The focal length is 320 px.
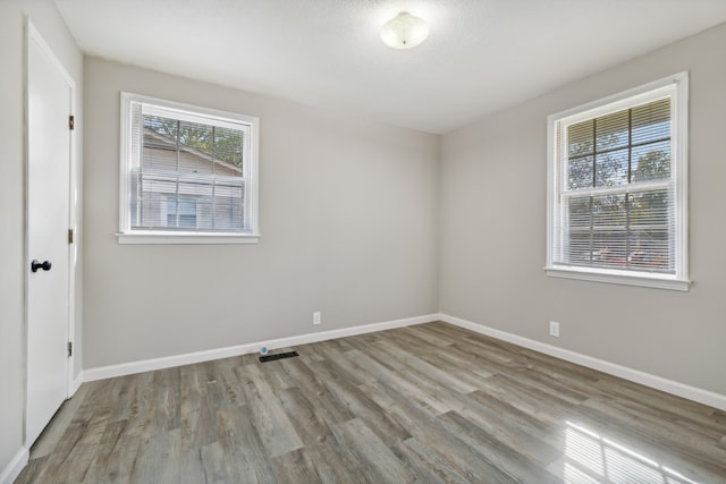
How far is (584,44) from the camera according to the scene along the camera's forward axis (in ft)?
8.07

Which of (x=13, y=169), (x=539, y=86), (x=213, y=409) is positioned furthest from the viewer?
(x=539, y=86)

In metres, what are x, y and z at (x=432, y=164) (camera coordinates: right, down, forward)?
(0.98, -1.09, 4.57)

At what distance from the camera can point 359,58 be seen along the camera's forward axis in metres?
2.66

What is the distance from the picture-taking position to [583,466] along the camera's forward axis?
65.2 inches

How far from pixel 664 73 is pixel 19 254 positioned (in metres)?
4.37

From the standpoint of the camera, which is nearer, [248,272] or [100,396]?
[100,396]

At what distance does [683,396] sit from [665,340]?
391 millimetres

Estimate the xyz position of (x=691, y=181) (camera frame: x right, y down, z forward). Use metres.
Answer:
(2.41, -0.44, 2.37)

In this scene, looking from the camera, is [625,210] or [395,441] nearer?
[395,441]

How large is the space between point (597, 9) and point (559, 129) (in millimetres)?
1297

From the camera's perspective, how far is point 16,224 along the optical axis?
1593 mm

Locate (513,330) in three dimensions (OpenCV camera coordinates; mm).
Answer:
(1679, 988, 3613)

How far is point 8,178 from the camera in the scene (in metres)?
1.52

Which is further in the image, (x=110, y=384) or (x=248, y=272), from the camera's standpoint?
(x=248, y=272)

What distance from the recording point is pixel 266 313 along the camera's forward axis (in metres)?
3.36

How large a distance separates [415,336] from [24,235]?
345cm

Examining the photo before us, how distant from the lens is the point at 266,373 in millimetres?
2785

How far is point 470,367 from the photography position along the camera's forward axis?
2928mm

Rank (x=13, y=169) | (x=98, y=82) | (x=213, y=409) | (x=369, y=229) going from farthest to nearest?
1. (x=369, y=229)
2. (x=98, y=82)
3. (x=213, y=409)
4. (x=13, y=169)

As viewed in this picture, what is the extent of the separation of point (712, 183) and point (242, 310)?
3.95m

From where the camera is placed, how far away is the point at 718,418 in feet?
6.88

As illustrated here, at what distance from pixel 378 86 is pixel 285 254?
6.38 feet
